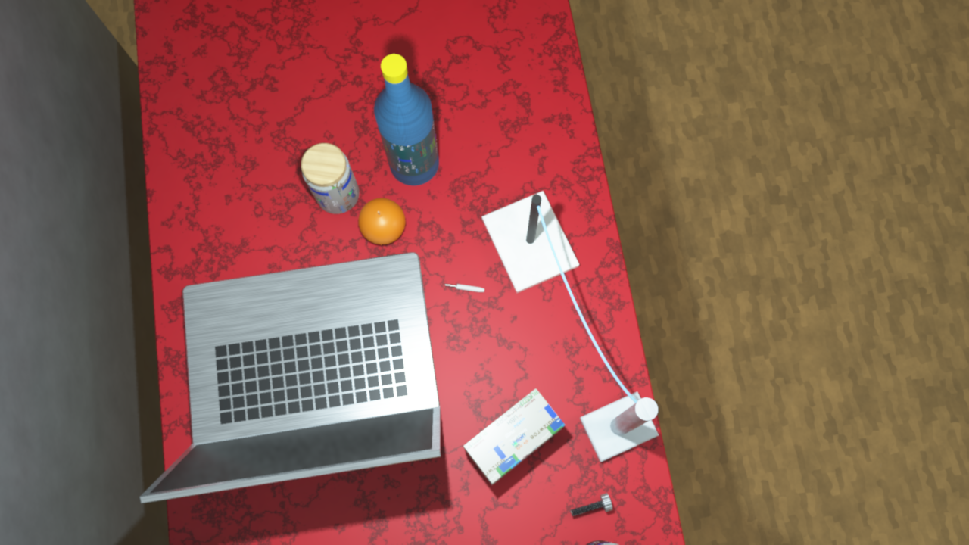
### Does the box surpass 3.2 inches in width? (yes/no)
No

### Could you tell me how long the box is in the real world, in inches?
4.9

